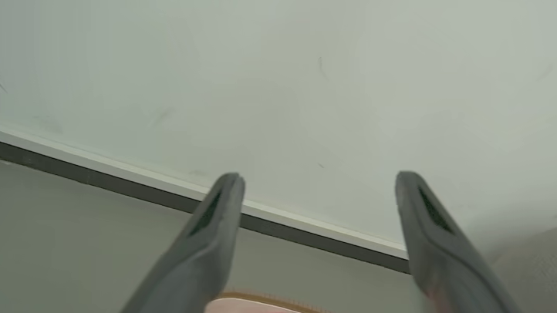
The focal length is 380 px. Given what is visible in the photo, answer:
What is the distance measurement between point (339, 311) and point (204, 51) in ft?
1.69

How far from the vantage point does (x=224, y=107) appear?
24.69 inches

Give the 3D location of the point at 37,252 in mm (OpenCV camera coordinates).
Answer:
(-369, 148, 602)

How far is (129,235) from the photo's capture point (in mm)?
680

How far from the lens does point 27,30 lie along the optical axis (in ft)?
1.89

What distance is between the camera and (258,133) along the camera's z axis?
2.135 ft

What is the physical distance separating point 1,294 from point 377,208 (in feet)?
2.02

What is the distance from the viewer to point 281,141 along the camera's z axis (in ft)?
2.15

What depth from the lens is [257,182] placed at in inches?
28.08

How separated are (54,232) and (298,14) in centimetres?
52.1

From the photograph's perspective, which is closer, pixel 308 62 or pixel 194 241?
pixel 194 241

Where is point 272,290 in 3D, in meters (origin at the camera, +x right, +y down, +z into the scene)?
(-0.009, 0.243, 0.687)

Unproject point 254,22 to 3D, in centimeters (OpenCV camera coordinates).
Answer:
(-3.4, -19.3, 54.4)

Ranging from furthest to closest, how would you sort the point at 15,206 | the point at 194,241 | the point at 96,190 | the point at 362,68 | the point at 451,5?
the point at 96,190
the point at 15,206
the point at 362,68
the point at 451,5
the point at 194,241

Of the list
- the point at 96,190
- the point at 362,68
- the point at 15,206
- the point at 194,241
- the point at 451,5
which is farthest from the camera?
the point at 96,190

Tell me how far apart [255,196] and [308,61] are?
0.29m

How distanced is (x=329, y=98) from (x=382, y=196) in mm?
237

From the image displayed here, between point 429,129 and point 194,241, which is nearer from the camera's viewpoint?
point 194,241

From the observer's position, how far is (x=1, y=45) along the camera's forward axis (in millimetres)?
593

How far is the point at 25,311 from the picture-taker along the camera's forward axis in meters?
0.53

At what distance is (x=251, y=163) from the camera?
27.14 inches

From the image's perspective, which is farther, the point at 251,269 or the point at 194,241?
the point at 251,269

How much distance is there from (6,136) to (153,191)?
26.0 cm
